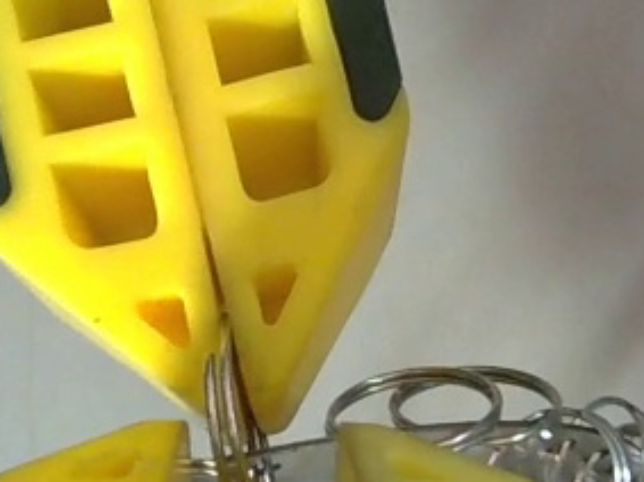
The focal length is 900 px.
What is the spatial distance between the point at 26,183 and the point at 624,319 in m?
0.267

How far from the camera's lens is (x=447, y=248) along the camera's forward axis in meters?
0.341

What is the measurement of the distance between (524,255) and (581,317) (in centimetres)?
3.0

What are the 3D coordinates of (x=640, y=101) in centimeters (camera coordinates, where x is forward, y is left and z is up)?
(38.1, -13.3, 5.9)

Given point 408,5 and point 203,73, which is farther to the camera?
point 408,5

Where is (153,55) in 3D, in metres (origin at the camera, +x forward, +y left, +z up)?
(0.096, 0.019, 0.020)

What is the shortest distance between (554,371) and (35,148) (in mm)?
247

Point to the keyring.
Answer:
(554, 430)

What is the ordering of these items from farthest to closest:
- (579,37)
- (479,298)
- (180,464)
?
(579,37) > (479,298) > (180,464)

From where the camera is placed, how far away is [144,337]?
0.317ft

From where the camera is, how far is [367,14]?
0.325 ft

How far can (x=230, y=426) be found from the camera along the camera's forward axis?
98 mm

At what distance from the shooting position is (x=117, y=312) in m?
0.096

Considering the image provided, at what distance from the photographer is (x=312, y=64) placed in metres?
0.098

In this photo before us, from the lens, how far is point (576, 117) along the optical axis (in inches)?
14.84

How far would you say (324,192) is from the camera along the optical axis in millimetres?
99
